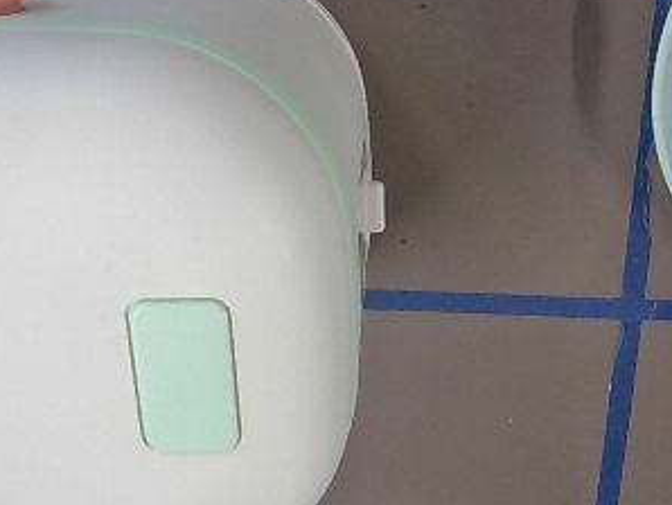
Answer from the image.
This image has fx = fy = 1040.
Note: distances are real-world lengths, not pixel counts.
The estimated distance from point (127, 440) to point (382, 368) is 21.2 centimetres.
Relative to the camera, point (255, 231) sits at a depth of 25.4 centimetres.
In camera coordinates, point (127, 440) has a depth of 27.4 centimetres.
